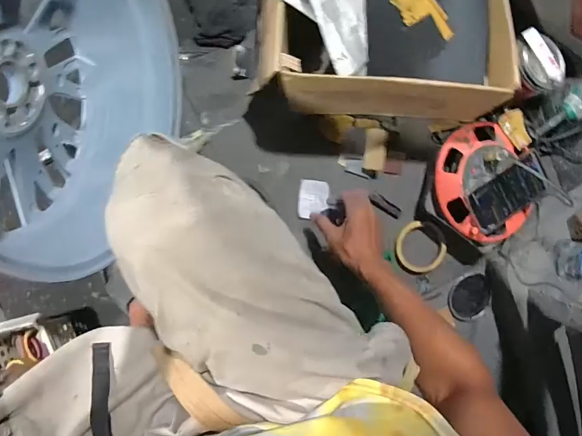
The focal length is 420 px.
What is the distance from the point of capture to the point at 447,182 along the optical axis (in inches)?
25.68

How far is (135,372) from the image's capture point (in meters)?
0.436

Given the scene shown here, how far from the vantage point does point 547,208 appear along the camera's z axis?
73.7 centimetres

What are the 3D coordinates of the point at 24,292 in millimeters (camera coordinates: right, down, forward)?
(-604, 182, 796)

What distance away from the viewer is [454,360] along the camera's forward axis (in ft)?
1.370

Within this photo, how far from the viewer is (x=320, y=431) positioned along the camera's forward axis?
32.2cm

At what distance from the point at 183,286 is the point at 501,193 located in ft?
1.836

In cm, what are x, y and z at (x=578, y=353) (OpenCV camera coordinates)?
(48.4, 22.9, 54.0)

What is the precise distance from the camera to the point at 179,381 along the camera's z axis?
375 mm

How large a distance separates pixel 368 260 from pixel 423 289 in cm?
21.7

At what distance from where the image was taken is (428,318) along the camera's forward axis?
473mm

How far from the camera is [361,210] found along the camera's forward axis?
62.8 cm

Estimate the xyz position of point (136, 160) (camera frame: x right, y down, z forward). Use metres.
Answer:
(-0.117, -0.043, 0.297)

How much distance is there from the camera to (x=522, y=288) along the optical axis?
25.67 inches
